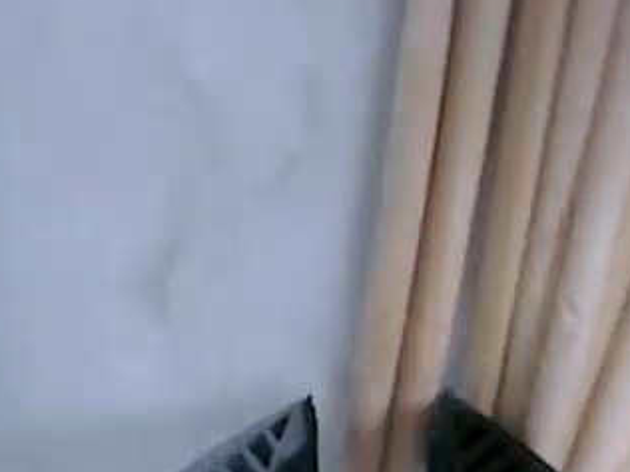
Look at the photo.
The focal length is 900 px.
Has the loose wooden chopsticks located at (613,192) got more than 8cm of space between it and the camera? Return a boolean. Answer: true
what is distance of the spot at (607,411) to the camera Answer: around 12.1cm
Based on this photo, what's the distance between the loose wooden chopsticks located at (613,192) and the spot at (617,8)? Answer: around 2.2cm
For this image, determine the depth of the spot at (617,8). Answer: around 10.7cm
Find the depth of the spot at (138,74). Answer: around 11.7cm
